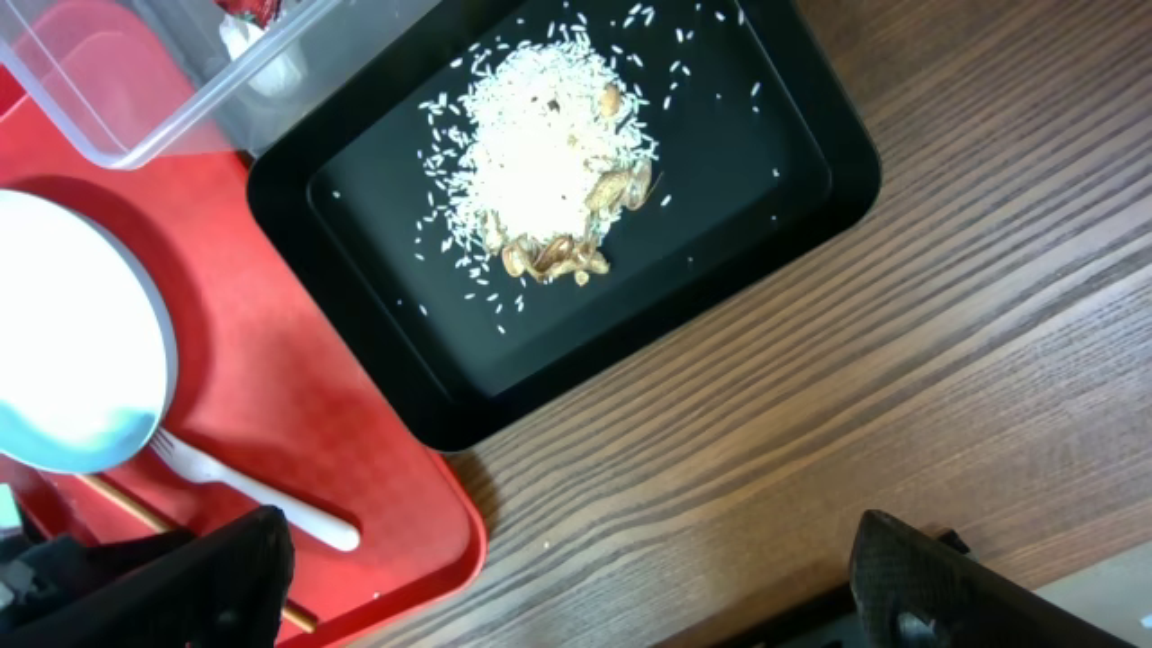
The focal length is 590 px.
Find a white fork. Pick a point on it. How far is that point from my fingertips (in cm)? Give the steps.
Where the fingertips would meet: at (569, 537), depth ≈ 9.5 cm
White fork: at (198, 467), depth ≈ 38.7 cm
Ahead = object depth - fingertip depth = 38.7 - 9.5 = 29.2 cm
Right of the fingertips ≈ -24.8 cm
Down from the fingertips ≈ 6.2 cm
Total distance = √(ahead² + right² + down²) = √(29.2² + (-24.8)² + 6.2²) = 38.8 cm
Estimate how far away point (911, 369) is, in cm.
31.5
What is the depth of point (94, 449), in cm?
39.5
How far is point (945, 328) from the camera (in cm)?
30.7
